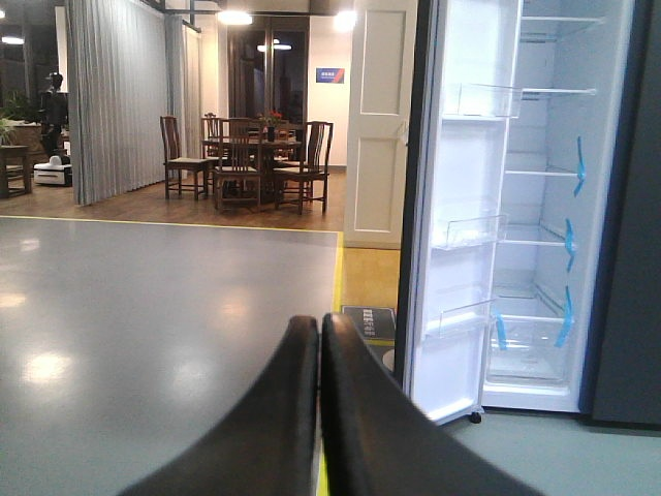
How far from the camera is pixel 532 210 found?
216.4cm

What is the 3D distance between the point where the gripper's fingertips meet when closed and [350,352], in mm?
25

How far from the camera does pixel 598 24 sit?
1719mm

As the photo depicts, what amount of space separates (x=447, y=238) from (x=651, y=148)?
71.6 cm

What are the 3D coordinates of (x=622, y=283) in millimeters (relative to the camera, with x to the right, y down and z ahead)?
(980, 189, 1660)

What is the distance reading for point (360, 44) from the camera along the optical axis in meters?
3.96

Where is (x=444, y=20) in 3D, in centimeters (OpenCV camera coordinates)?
(32.8, -53.0, 133.2)

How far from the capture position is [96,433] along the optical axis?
167.2 cm

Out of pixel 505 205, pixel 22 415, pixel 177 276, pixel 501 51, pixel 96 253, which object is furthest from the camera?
pixel 96 253

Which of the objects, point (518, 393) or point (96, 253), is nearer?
point (518, 393)

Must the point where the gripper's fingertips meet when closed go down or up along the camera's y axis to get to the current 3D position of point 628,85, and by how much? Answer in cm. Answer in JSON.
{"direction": "up", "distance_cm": 46.0}

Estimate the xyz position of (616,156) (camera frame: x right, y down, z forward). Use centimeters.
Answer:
(94.7, -21.8, 163.8)

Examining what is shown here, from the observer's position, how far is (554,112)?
2.07 metres

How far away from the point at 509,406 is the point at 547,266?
0.58m

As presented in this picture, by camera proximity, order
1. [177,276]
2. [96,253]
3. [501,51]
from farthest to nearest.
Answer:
[96,253] > [177,276] > [501,51]

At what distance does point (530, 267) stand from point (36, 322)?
7.692ft

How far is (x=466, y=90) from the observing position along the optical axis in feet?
4.79

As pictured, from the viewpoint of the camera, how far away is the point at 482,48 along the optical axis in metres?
1.47

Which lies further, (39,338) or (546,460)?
(39,338)

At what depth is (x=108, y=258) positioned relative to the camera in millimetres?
3713

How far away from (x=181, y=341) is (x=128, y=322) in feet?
1.22

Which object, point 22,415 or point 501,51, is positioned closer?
point 501,51

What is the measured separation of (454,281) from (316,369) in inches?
61.44

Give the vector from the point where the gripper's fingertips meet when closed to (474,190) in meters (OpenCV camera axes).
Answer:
(0.478, -0.135, 1.446)

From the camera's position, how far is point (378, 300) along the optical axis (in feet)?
9.84

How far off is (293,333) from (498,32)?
158.3 cm

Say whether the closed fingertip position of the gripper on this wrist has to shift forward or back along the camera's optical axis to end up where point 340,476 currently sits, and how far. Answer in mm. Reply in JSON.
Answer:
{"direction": "back", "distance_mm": 40}
